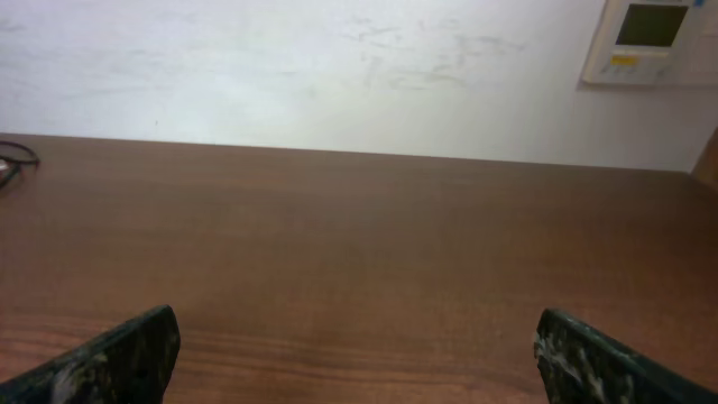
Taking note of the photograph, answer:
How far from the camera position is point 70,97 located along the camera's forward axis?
59.4 centimetres

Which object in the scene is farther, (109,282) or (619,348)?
(109,282)

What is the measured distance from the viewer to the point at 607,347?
7.2 cm

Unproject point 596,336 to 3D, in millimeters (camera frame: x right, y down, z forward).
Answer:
(51, 29, 76)

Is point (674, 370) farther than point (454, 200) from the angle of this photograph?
No

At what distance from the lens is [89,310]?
30.6cm

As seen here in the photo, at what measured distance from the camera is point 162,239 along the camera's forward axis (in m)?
0.394

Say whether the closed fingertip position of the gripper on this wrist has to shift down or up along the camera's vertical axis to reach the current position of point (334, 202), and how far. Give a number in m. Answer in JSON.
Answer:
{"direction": "up", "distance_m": 0.032}

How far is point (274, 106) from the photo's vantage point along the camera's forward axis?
59.2 centimetres

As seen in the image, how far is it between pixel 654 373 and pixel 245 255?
0.357 metres

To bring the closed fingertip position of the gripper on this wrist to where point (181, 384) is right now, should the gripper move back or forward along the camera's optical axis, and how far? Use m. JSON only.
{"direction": "forward", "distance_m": 0.160}

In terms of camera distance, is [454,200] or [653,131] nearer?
[454,200]

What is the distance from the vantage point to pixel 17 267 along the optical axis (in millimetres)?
346

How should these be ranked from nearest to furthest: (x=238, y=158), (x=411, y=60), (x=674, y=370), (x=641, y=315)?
1. (x=674, y=370)
2. (x=641, y=315)
3. (x=411, y=60)
4. (x=238, y=158)

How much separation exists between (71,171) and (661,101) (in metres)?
0.898

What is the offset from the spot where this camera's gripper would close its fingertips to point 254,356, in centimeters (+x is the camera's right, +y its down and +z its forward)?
(-7.8, 8.4, 18.2)

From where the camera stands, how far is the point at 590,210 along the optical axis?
495mm

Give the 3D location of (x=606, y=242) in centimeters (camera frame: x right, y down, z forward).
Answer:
(29.9, 5.1, 43.0)

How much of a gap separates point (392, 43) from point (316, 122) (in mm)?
171

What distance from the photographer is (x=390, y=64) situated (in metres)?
0.554

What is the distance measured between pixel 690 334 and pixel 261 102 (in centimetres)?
59.0

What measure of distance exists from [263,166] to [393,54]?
261 millimetres

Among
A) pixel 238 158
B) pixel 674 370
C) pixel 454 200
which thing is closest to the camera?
pixel 674 370

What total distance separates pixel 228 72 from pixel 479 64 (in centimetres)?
38.8

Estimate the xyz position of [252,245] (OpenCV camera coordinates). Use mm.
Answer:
(-111, 48, 394)

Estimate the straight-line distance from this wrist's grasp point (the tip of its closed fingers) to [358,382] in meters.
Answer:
0.195

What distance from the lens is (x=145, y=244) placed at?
1.270 ft
